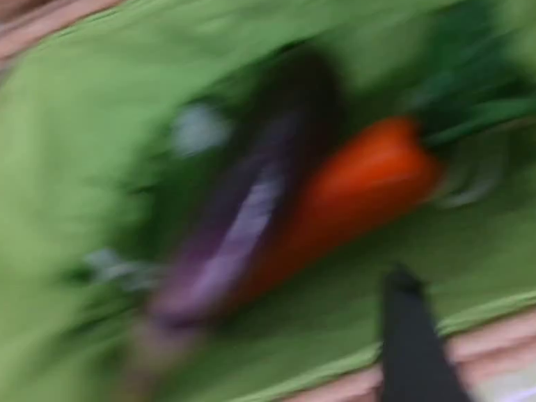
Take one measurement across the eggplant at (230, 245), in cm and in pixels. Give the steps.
Actual size ≈ 13.8 cm
Edge pixels: (170, 366), (325, 55)
Apparent size = √((325 - 170)² + (366 - 55)²) = 347 px
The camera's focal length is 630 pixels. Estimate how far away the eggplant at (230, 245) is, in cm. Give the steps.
Depth = focal length · actual size / apparent size = 630 · 13.8 / 347 = 25.1 cm
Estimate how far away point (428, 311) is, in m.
0.10
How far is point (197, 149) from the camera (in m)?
0.28
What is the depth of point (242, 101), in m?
0.28
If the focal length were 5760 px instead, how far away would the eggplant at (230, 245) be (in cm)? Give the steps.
Depth = focal length · actual size / apparent size = 5760 · 13.8 / 347 = 229.1 cm
